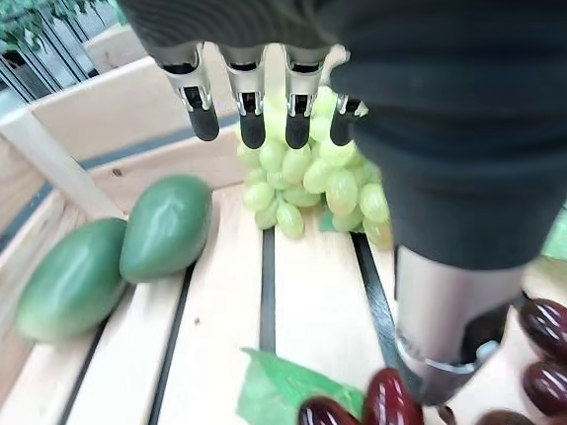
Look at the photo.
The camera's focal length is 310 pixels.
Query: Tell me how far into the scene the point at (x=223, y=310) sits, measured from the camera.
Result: The depth is 23.4cm.
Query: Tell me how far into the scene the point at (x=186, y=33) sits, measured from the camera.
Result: The depth is 8.0cm.
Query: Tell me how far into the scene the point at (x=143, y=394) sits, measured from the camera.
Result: The depth is 20.5cm.
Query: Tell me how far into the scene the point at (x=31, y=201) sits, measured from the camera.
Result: The depth is 31.2cm.
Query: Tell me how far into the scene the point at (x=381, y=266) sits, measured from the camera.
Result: The depth is 22.5cm.
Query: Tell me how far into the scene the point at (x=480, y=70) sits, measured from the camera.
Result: The depth is 4.3cm.
